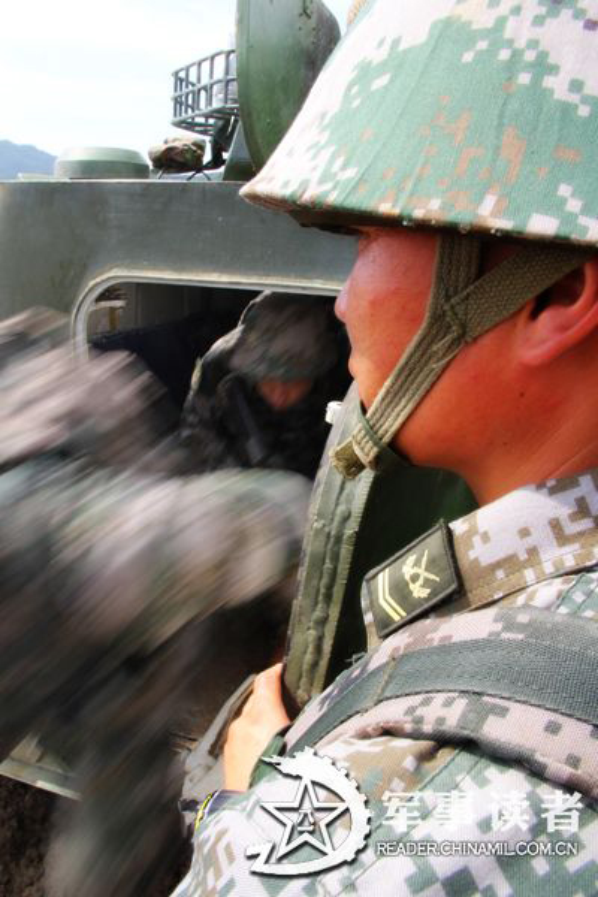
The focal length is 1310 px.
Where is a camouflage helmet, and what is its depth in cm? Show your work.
Pixel: (283, 338)
Edges: (229, 343), (332, 335)
Apparent span = √((332 − 229)² + (343 − 335)²) = 103 px
True span ≈ 24.9 cm
Depth = focal length × true span ÷ apparent span = 1310 × 24.9 ÷ 103 = 316.7 cm
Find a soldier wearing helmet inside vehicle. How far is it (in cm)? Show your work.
Pixel: (266, 389)
Edges: (213, 470), (320, 301)
Apparent span = √((320 − 213)² + (470 − 301)²) = 200 px
True span ≈ 48.4 cm
Depth = focal length × true span ÷ apparent span = 1310 × 48.4 ÷ 200 = 317.0 cm
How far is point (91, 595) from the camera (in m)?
1.427
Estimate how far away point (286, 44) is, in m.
2.612
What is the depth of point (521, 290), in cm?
145.0
